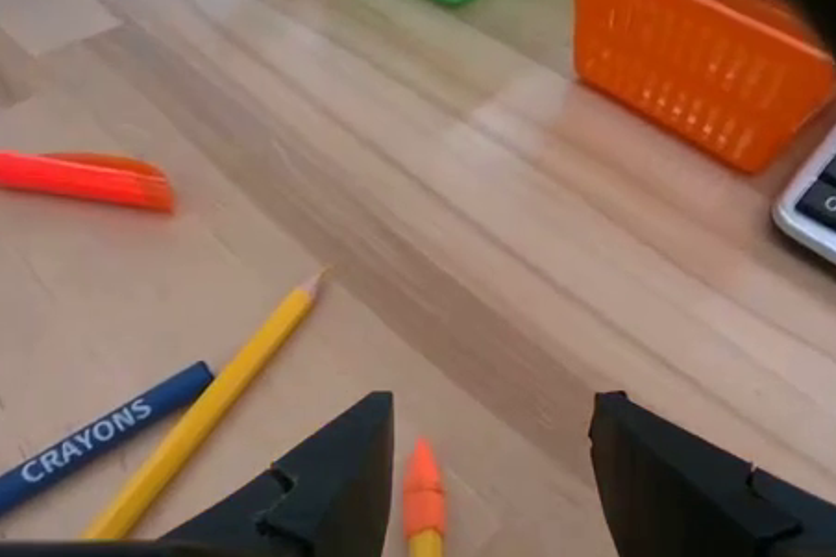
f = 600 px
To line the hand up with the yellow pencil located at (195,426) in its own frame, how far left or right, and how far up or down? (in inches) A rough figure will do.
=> The in-plane displacement from the gripper axis to the yellow pencil located at (195,426) amounts to 3 in to the left and 1 in down.
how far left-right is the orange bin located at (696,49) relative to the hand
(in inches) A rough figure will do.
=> Roughly 3 in to the right for the orange bin located at (696,49).
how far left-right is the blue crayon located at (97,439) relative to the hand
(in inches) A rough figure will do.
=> Roughly 4 in to the left for the blue crayon located at (97,439).
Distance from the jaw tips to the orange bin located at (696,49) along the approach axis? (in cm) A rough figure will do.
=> Something like 13 cm.
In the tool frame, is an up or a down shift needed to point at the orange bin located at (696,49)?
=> In the tool frame, the vertical direction toward the orange bin located at (696,49) is up.
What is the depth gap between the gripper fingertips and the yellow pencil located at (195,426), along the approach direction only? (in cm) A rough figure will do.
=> Something like 4 cm.
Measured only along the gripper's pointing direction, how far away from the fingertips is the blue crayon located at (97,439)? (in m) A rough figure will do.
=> That'd be 0.03 m.
